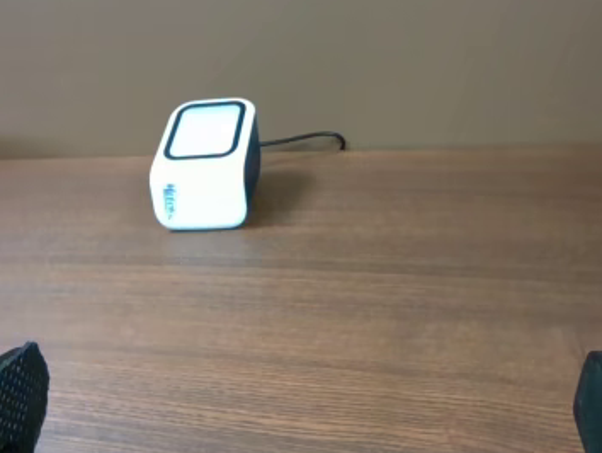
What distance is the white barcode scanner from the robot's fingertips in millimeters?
415
